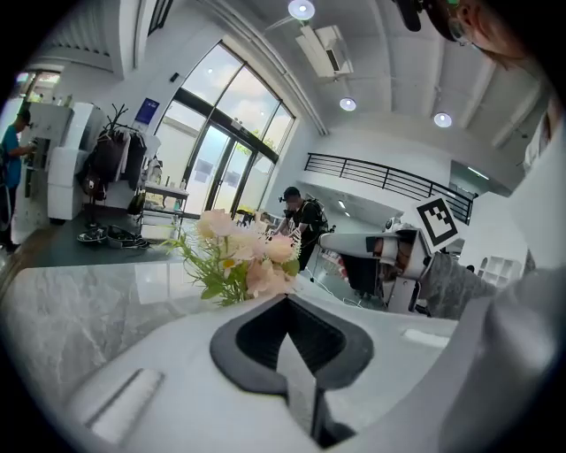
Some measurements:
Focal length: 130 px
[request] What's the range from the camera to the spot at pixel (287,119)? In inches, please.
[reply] 157.1
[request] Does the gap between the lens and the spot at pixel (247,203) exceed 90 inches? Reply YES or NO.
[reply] YES
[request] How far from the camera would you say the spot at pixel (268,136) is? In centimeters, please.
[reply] 372.7
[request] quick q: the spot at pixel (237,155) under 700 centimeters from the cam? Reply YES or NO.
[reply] YES
